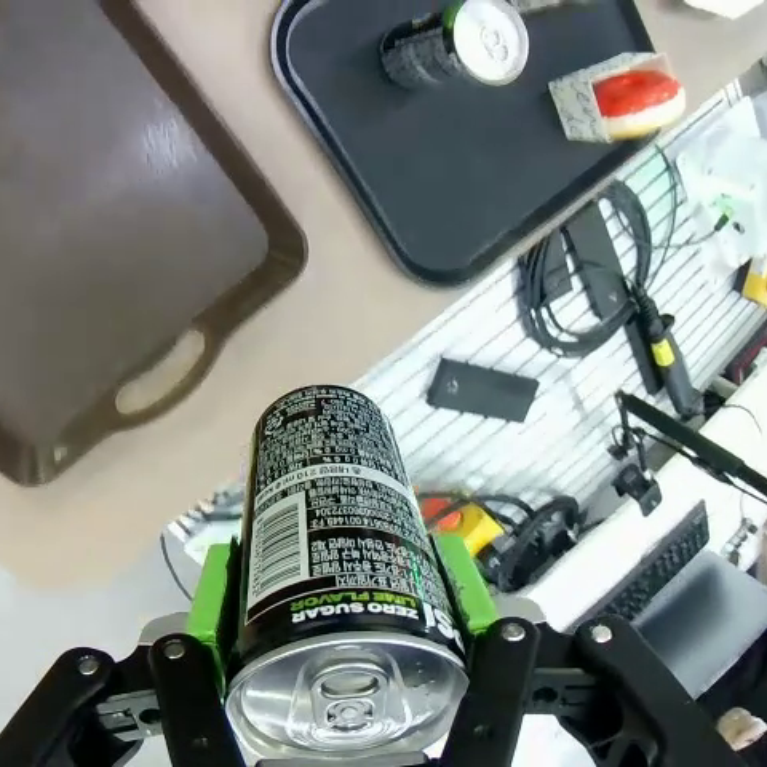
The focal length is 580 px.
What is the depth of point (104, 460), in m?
0.442
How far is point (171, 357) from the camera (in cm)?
41.9
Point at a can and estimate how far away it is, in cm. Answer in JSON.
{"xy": [350, 651], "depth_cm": 9.9}
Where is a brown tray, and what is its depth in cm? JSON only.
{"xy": [34, 206], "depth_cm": 34.9}
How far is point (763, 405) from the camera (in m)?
0.840
